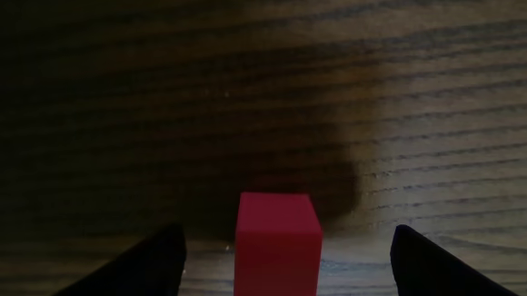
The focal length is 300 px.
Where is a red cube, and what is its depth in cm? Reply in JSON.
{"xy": [279, 235], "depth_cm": 8.0}
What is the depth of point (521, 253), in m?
0.129
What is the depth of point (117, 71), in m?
0.098
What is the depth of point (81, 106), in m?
0.100
